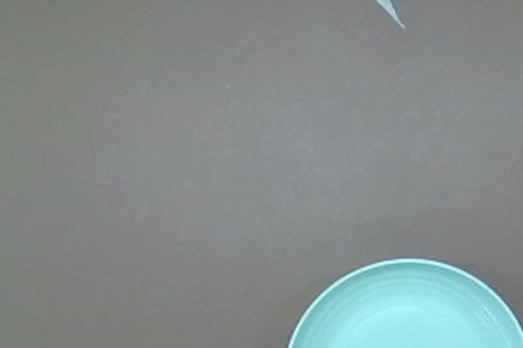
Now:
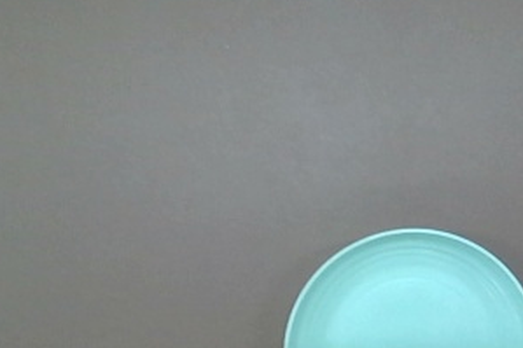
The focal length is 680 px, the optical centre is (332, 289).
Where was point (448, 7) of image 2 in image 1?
[439, 47]
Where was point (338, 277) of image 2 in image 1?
[335, 306]
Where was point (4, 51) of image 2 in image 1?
[13, 91]
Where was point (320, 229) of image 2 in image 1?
[318, 260]
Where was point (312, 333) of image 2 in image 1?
out of view
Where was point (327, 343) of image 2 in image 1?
out of view
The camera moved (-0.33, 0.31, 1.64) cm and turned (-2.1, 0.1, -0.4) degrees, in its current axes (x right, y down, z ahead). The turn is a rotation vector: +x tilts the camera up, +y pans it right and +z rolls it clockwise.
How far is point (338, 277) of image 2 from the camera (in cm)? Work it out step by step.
Same point in image 1: (335, 306)
Lens distortion: small
With the camera's turn undone = (335, 306) rotated by (2.1, -0.1, 0.4) degrees = (334, 281)
Parallax in x = 334 - 338 = -4 px, too small to triangulate
Depth: about 52.7 cm
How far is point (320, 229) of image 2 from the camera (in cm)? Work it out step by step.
Same point in image 1: (318, 260)
Lens distortion: small
With the camera's turn undone = (318, 260) rotated by (2.1, -0.1, 0.4) degrees = (317, 235)
Parallax in y = 235 - 229 = 6 px, too small to triangulate
Depth: about 53.8 cm
